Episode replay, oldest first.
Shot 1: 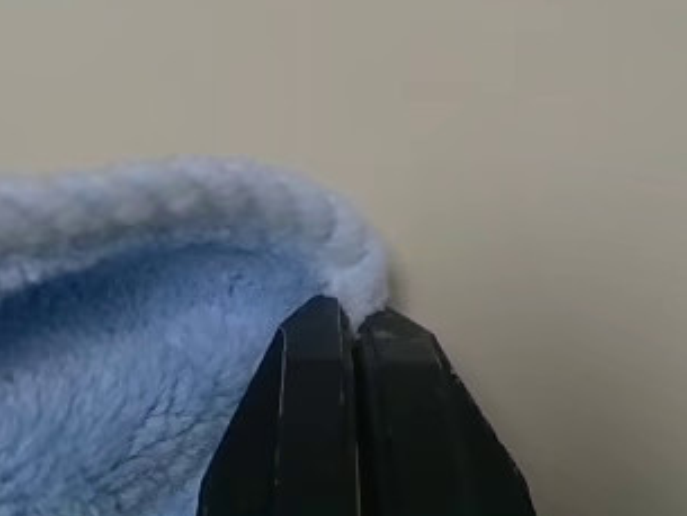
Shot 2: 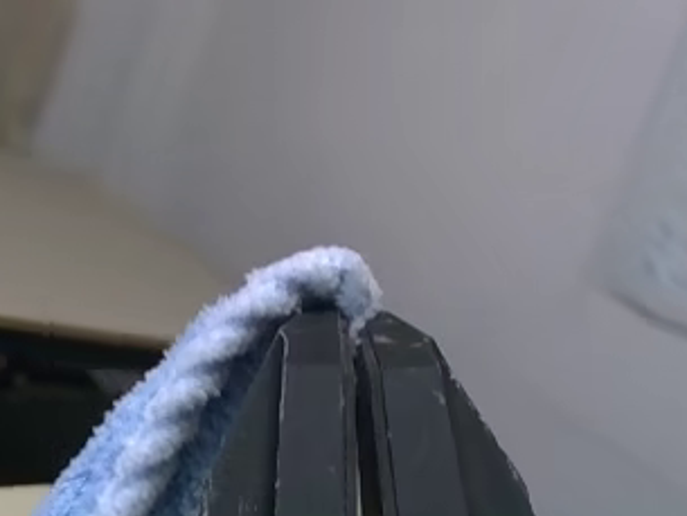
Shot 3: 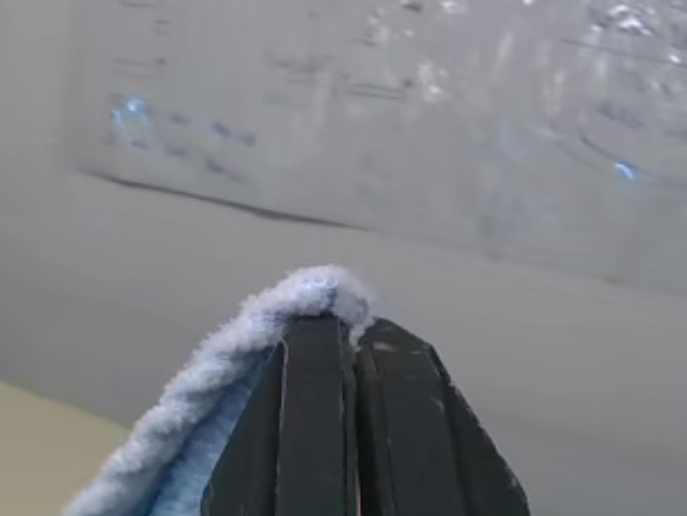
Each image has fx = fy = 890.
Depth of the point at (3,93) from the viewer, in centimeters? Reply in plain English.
Roughly 106.7 cm.
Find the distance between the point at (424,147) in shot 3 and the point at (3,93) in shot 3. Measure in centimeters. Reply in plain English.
Roughly 53.0 cm.
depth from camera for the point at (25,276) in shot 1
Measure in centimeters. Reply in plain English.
That's 11.0 cm.
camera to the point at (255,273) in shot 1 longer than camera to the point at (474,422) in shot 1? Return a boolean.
true
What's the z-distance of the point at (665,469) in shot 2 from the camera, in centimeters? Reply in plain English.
97.5 cm.
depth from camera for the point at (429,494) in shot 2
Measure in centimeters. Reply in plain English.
Close to 8.6 cm.
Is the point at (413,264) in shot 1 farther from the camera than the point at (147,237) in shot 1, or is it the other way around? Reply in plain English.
The point at (413,264) in shot 1 is further away.
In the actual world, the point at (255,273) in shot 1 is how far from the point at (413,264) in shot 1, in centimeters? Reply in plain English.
roughly 3.2 cm
